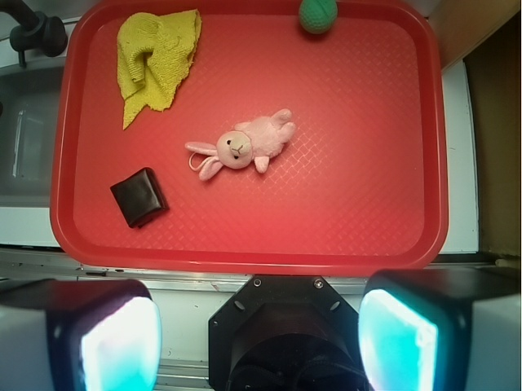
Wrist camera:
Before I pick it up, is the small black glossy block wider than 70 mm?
No.

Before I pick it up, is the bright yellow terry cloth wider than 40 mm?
Yes.

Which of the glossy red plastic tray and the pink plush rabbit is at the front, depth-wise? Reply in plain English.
The pink plush rabbit is the nearer one.

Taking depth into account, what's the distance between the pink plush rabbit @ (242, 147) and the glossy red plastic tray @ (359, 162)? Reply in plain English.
approx 129 mm

